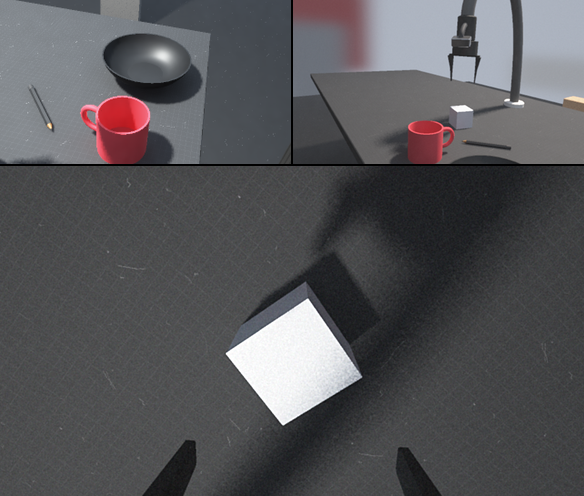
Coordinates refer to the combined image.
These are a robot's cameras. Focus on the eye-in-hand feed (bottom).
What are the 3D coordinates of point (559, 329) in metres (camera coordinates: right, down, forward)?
(0.202, -0.001, 0.277)

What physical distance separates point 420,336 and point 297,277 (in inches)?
4.08

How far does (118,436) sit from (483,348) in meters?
0.304

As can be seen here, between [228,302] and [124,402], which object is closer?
[228,302]

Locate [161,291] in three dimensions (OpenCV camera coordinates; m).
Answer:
(-0.096, -0.030, 0.274)

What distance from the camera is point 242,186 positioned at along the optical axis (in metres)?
0.252

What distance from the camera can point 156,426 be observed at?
1.012 ft

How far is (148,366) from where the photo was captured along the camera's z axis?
29.2cm

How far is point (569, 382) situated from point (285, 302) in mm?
235

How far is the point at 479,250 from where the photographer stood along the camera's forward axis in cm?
26.1

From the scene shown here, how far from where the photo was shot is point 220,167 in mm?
248

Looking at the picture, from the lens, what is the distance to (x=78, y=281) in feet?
0.897

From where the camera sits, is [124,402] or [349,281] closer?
[349,281]

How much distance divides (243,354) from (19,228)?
0.624ft

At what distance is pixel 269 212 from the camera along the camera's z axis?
10.09 inches

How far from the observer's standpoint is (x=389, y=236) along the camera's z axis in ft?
0.852
